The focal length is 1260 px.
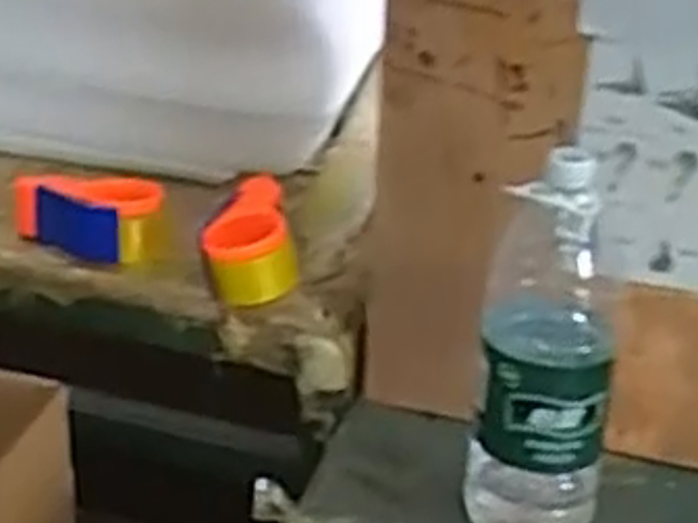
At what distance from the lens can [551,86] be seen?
101.0 cm

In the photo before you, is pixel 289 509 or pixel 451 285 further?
pixel 451 285

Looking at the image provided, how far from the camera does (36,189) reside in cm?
123.5

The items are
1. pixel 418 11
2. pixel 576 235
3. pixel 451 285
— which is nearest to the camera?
pixel 576 235

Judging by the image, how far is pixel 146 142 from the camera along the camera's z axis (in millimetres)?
1349

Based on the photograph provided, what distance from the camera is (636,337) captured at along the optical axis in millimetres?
1078

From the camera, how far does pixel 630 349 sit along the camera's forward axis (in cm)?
108.1

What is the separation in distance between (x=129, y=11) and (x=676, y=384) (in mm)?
655

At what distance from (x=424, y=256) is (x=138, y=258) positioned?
0.971 ft

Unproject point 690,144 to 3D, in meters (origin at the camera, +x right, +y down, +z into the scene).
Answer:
(0.263, -0.091, 0.991)

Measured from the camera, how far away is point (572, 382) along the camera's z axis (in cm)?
94.2

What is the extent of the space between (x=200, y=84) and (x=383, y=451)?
1.481 ft

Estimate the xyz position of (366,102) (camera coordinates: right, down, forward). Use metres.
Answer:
(0.019, -0.177, 1.404)

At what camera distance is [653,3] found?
0.955m

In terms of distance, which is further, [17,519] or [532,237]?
[17,519]

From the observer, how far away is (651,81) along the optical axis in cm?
98.0

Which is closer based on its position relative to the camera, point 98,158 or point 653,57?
point 653,57

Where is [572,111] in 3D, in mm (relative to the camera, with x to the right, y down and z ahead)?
(177, -120, 1017)

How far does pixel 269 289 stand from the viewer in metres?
1.164

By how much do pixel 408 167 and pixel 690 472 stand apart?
1.184ft

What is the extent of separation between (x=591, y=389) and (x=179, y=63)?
0.600 m

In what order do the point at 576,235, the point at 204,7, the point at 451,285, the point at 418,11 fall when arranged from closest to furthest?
the point at 576,235 → the point at 418,11 → the point at 451,285 → the point at 204,7

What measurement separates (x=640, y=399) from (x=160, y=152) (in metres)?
0.568
